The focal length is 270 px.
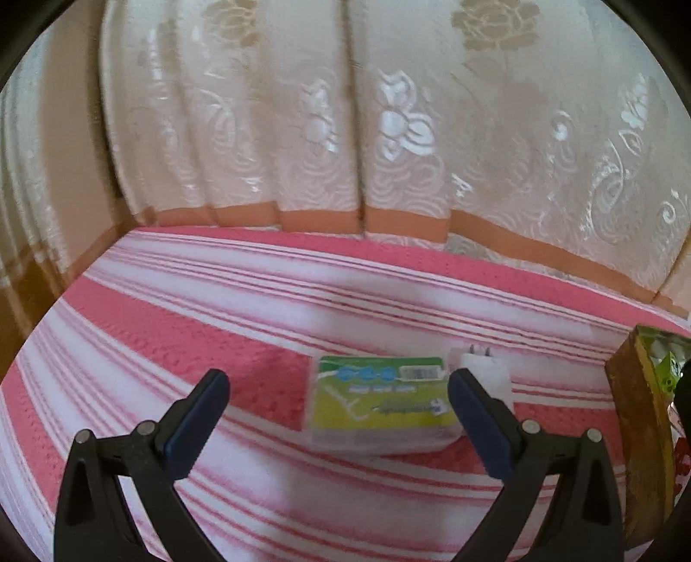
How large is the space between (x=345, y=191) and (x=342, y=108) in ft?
0.28

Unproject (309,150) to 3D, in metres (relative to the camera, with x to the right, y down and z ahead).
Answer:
(-0.027, -0.137, 0.222)

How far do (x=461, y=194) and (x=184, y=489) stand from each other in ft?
1.11

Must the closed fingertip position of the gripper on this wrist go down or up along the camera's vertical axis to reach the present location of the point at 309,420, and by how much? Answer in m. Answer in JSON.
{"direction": "down", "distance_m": 0.023}

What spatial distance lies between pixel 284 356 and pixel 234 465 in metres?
0.08

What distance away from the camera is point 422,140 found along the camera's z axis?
18.8cm

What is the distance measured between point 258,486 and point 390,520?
7.0 cm

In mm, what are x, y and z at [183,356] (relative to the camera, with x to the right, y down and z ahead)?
(-114, 45, 167)

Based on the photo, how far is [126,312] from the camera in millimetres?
198

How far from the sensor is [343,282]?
23.0cm

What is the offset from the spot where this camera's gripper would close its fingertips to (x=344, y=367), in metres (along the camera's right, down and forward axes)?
(0.004, 0.003, 0.003)

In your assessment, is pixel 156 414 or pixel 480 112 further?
pixel 480 112

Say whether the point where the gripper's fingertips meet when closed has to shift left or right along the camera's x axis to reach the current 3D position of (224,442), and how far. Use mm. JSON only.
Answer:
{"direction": "left", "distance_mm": 64}

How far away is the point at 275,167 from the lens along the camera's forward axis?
245 millimetres

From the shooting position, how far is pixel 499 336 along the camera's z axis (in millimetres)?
181

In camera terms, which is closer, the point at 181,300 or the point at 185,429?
the point at 185,429

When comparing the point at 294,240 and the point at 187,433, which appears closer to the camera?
the point at 187,433

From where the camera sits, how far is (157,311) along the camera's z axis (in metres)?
0.20

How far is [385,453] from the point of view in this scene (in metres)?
0.12

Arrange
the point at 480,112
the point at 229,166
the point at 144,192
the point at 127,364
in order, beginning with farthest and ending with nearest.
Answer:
1. the point at 144,192
2. the point at 229,166
3. the point at 480,112
4. the point at 127,364

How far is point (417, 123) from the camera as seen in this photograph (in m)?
0.18

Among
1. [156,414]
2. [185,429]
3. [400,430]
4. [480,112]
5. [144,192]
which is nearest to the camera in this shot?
[185,429]

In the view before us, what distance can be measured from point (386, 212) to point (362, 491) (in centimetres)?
23.6

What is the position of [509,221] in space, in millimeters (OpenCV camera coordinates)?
(184, -79, 232)

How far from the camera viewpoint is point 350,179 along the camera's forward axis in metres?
0.24

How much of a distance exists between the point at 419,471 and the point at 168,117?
39.9 centimetres

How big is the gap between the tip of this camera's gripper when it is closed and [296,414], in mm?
42
